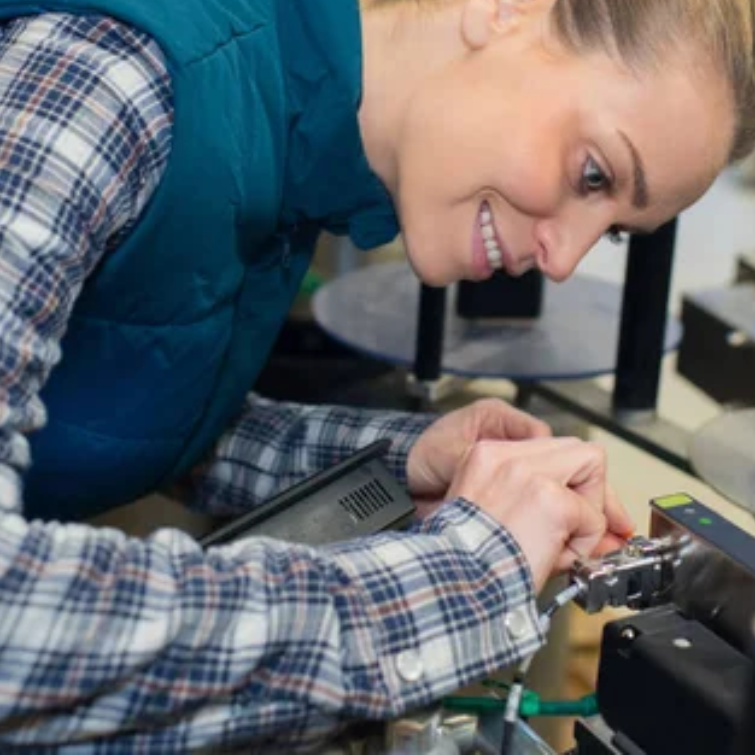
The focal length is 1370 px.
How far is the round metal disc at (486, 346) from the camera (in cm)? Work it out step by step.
Edge pixels: (310, 309), (617, 334)
Physical span ≈ 28.6 cm
Apparent span = √((617 − 310)² + (334 − 309)²) = 308 px
Depth = focal length × physical span ÷ apparent span = 1370 × 28.6 ÷ 308 = 127.2 cm
